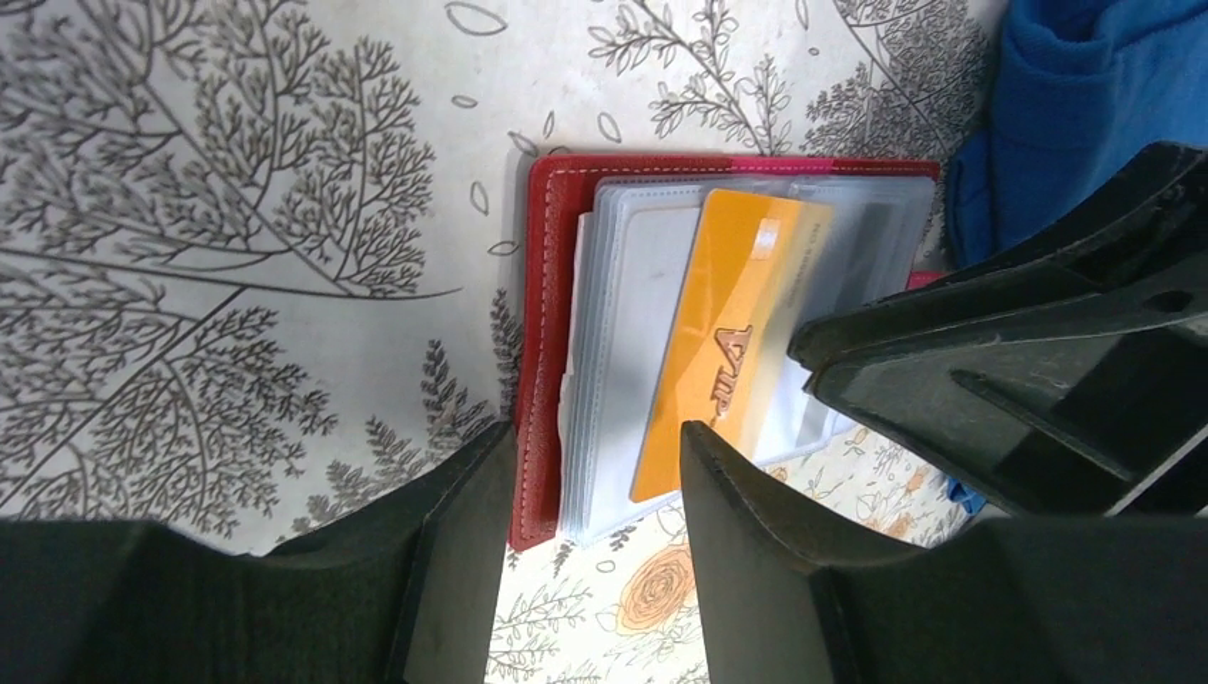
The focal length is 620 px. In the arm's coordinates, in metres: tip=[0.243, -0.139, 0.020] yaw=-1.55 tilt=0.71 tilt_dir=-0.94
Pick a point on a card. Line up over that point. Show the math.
Card: at (727, 328)
Going straight down, the gripper lands at: (589, 418)
Offset right in the picture ~ 0.044 m
Offset up in the picture ~ 0.012 m
Picture right, in the arm's axes = (cos(yaw), sin(yaw)) = (cos(-1.55), sin(-1.55)) = (0.021, -1.000)
Picture up, in the arm's axes = (-sin(yaw), cos(yaw)) = (1.000, 0.021)
Move = offset right * picture right + offset up * picture up = 0.044 * (0.021, -1.000) + 0.012 * (1.000, 0.021) = (0.013, -0.044) m
New position = tip + move = (0.243, -0.139) + (0.013, -0.044) = (0.256, -0.183) m
Length of the move = sqrt(0.013**2 + (-0.044)**2) = 0.046 m
Lined up to begin with (within 0.02 m)? 0.046 >= 0.02, so no
